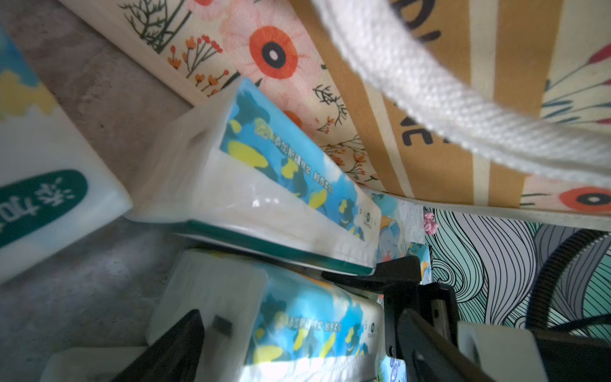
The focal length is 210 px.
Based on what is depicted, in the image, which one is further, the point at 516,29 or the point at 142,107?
the point at 142,107

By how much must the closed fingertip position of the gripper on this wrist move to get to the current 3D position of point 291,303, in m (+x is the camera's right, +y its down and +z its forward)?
(-0.005, -0.005, 0.001)

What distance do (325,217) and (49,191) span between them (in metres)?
0.103

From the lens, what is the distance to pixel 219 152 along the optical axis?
0.232 ft

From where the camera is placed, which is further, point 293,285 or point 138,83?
point 138,83

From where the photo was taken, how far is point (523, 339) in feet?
0.307

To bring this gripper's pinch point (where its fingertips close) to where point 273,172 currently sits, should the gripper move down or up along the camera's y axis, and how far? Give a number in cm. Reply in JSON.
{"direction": "up", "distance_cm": 5.9}

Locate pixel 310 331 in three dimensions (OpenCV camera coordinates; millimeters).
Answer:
(4, 63, 105)

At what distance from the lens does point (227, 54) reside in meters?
0.136

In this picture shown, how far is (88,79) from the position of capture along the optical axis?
0.113 meters

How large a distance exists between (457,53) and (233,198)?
0.122 m

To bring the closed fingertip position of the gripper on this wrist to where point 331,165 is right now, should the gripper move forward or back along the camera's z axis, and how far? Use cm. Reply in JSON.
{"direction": "forward", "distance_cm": 2.4}

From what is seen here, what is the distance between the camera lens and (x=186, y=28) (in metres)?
0.123

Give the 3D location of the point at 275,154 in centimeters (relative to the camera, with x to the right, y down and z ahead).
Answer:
(-1.1, -1.5, 8.8)

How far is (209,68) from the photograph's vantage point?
140 mm

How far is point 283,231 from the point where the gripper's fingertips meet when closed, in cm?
3.6

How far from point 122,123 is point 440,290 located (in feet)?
0.830

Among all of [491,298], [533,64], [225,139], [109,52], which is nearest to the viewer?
[225,139]

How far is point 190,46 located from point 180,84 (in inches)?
0.86

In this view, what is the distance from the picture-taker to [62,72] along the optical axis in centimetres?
10.7

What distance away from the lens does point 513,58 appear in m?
0.098

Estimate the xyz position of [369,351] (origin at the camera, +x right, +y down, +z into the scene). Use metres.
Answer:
(0.051, 0.109, 0.158)

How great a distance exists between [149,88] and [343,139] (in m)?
0.140

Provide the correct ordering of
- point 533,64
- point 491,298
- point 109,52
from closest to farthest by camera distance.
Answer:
point 533,64, point 109,52, point 491,298

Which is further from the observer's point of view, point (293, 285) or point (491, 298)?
point (491, 298)

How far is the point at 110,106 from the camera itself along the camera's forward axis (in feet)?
0.394

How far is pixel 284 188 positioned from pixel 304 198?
0.047ft
